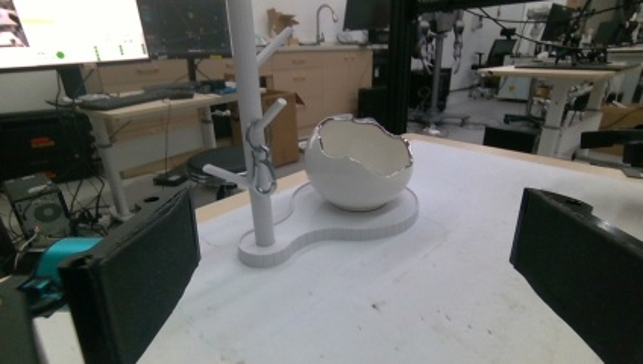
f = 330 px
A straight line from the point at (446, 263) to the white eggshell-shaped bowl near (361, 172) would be 128mm long.
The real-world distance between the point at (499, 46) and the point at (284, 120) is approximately 3954mm.
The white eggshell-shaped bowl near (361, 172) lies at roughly 355mm from the camera.
